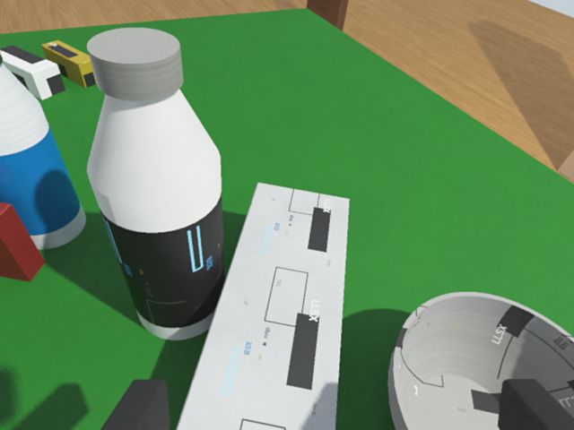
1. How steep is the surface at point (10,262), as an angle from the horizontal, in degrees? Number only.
90
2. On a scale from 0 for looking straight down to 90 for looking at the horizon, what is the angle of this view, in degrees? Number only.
45
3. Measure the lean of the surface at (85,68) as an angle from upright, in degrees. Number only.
0
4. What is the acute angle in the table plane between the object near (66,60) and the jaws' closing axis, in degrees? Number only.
34
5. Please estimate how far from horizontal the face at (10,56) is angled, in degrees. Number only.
1
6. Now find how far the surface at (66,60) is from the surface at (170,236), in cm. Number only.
35.3
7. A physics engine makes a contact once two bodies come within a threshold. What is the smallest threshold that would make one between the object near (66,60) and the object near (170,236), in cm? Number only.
27.2
